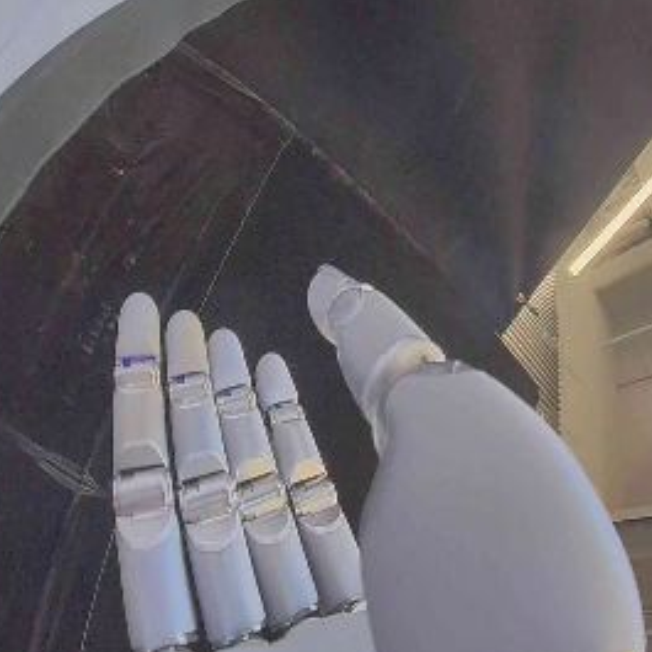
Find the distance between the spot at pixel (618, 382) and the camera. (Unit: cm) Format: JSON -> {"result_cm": 209.6}
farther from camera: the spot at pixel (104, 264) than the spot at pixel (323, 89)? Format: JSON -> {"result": false}
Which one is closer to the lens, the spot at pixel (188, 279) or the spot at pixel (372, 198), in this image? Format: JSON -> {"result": "spot at pixel (188, 279)"}
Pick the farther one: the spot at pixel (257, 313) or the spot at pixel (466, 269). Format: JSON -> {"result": "spot at pixel (466, 269)"}
